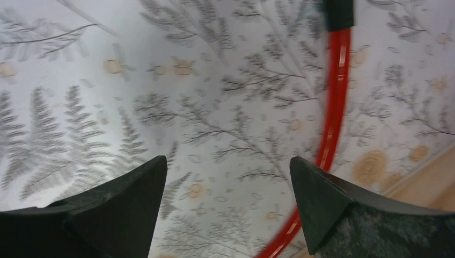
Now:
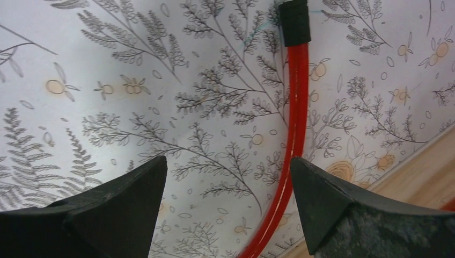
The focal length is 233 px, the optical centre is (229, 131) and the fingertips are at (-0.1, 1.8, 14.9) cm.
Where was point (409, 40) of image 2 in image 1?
[449, 28]
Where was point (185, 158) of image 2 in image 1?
[225, 141]
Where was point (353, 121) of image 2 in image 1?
[388, 110]
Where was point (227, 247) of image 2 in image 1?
[258, 234]
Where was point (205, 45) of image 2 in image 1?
[252, 29]
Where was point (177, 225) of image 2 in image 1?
[213, 208]
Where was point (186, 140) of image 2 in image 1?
[228, 123]
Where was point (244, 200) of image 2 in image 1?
[278, 186]
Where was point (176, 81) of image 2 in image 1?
[222, 64]
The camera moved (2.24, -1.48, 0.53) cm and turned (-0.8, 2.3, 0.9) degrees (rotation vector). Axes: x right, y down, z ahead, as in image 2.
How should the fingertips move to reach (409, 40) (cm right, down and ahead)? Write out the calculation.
Match in image 1: (449, 28)
Lens distortion: small
Corrected for the turn = (449, 28) rotated by (0.8, -2.3, -0.9) degrees = (432, 25)
Shift in x = 432 - 409 = 23 px
Pixels from centre = 432 - 229 = 203 px
Depth = (focal length * move right - pixels from centre * move ahead) / shift = (233 * 2.24 - 203 * 0.53) / 23 = (521.92 - 107.59) / 23 = 414.33 / 23 = 18.0 cm
Right of the camera ≈ 14.1 cm
Down from the camera ≈ -7.1 cm
From the fingertips = (right, down, depth) - fingertips = (14.1, -7.1, 18.0) - (-0.1, 1.8, 14.9) = (14.2, -8.9, 3.1) cm
Between the fingers? no
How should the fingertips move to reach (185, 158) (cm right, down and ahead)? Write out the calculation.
Match in image 1: (225, 141)
Lens distortion: small
Corrected for the turn = (225, 141) rotated by (0.8, -2.3, -0.9) degrees = (216, 138)
Shift in x = 216 - 185 = 31 px
Pixels from centre = 216 - 229 = -13 px
Depth = (focal length * move right - pixels from centre * move ahead) / shift = (233 * 2.24 - (-13) * 0.53) / 31 = (521.92 - (-6.89)) / 31 = 528.81 / 31 = 17.1 cm
Right of the camera = (x - centre x) * depth / focal length = (185 - 229) * 17.1 / 233 = -3.2 cm
Down from the camera = (y - centre y) * depth / focal length = (158 - 131) * 17.1 / 233 = 2.0 cm
From the fingertips = (right, down, depth) - fingertips = (-3.2, 2.0, 17.1) - (-0.1, 1.8, 14.9) = (-3.1, 0.2, 2.2) cm
Between the fingers? maybe
